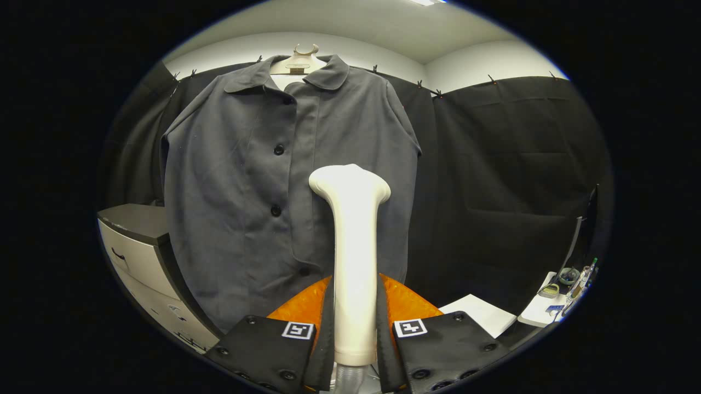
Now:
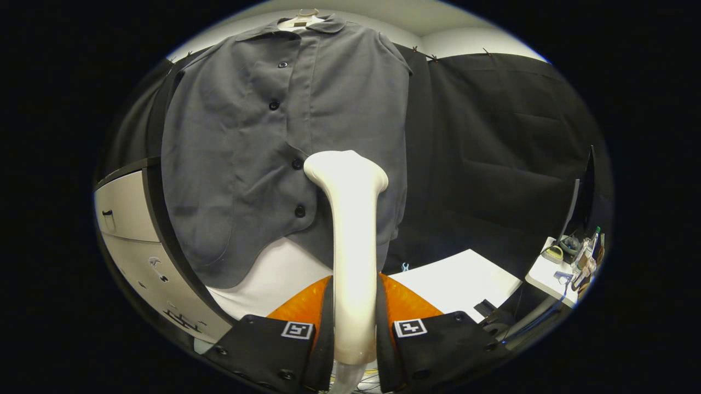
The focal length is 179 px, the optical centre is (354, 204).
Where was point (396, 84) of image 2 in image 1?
[403, 176]
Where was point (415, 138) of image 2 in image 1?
[419, 188]
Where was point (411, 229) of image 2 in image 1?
[413, 276]
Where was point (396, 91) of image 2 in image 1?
[402, 186]
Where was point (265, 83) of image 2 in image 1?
[262, 179]
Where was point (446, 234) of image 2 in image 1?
[448, 280]
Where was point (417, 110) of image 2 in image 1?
[421, 158]
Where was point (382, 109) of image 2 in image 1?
[386, 210]
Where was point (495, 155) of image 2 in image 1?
[499, 202]
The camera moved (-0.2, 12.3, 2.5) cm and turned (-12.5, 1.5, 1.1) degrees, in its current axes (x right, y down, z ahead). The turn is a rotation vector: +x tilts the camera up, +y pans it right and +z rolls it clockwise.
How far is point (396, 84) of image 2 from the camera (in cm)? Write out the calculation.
Match in image 1: (403, 176)
Lens distortion: too large to triangulate
Estimated depth ≈ 23.4 cm
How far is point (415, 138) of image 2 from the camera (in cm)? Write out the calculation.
Match in image 1: (419, 188)
Lens distortion: too large to triangulate
Estimated depth ≈ 102.5 cm
